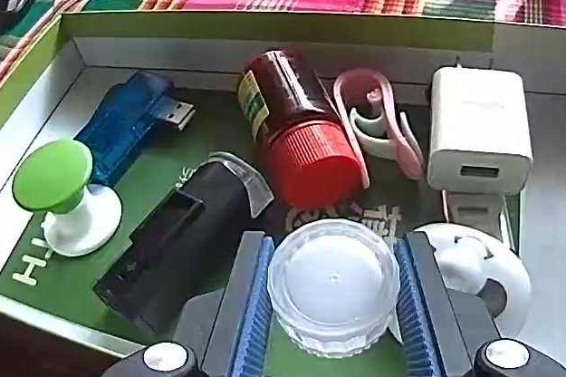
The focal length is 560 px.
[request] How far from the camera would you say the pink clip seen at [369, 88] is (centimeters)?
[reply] Roughly 21.4 centimeters.
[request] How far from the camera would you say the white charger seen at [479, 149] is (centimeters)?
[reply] Roughly 16.7 centimeters.
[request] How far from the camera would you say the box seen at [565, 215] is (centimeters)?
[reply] Roughly 18.0 centimeters.
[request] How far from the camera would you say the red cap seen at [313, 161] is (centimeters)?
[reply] Roughly 17.6 centimeters.
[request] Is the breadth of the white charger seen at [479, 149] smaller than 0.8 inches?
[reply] nope
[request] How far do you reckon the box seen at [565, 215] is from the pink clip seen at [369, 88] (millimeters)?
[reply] About 88 millimeters.
